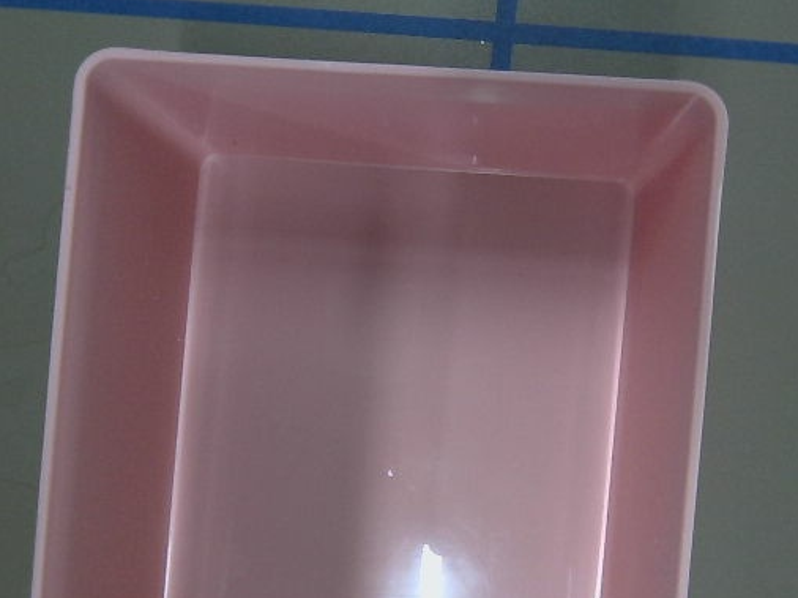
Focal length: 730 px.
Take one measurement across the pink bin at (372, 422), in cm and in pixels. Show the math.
Real size ~ 24.3 cm
Opposite edges: (50, 390), (697, 439)
Size in pixels = sqrt((697 - 50)**2 + (439 - 390)**2) = 649 px
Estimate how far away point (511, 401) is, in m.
0.363
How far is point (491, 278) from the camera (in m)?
0.364
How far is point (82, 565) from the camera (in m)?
0.304
